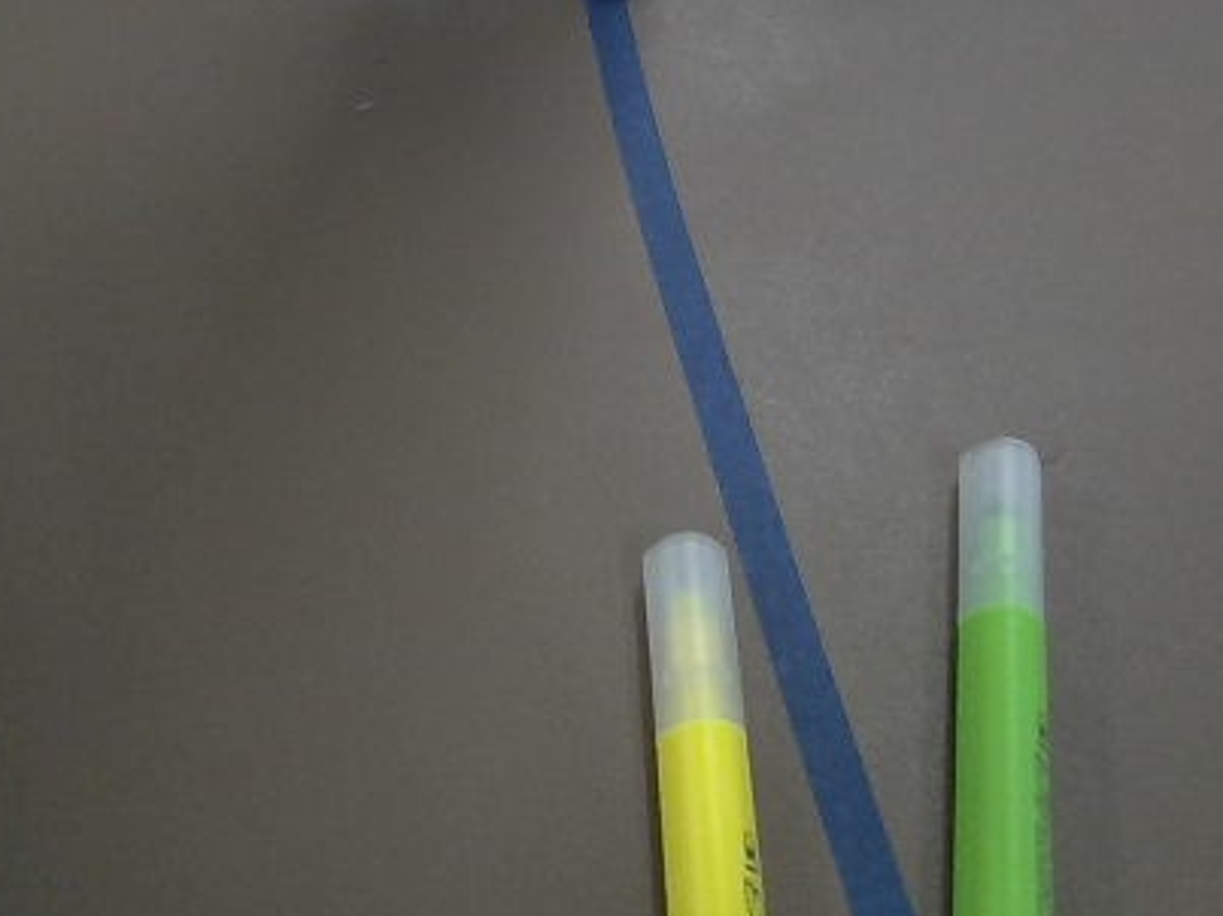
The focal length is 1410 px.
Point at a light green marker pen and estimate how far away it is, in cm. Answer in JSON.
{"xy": [1002, 826], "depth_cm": 23.0}
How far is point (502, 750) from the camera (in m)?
0.24
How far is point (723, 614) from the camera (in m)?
0.26
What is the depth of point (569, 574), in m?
0.26
